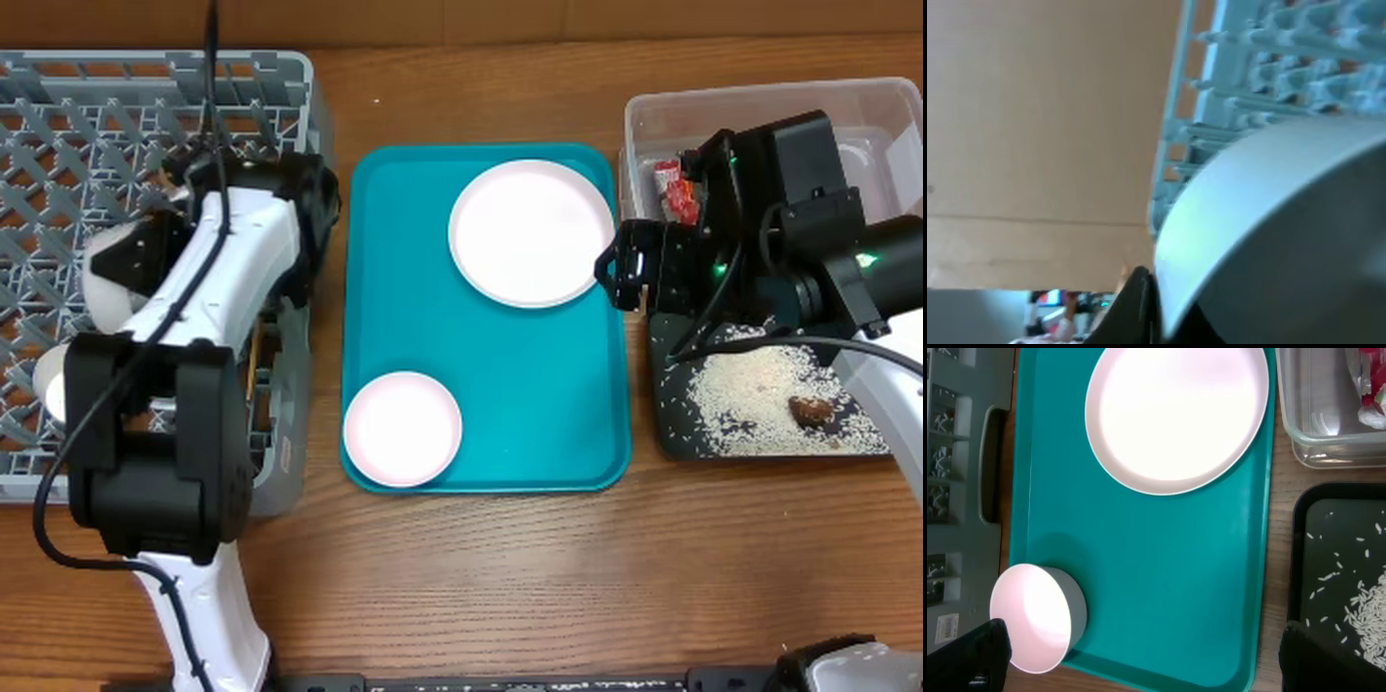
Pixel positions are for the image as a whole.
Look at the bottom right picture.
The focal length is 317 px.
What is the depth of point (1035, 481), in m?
0.403
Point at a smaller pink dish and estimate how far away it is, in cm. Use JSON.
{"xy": [1034, 618], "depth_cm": 38.8}
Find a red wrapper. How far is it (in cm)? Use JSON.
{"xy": [1377, 366], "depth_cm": 19.9}
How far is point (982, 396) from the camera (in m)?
0.392
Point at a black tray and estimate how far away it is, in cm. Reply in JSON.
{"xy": [1303, 542], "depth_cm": 27.1}
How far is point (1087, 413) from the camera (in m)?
0.342
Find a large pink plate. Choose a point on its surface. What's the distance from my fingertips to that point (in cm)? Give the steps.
Where the fingertips would meet: at (1142, 637), depth ≈ 9.5 cm
Large pink plate: at (1176, 415), depth ≈ 31.6 cm
Forward = object depth - fingertip depth = 31.6 - 9.5 = 22.1 cm
Right of the fingertips ≈ 3.4 cm
Down from the fingertips ≈ -14.1 cm
Total distance = √(forward² + right² + down²) = √(22.1² + 3.4² + (-14.1)²) = 26.4 cm
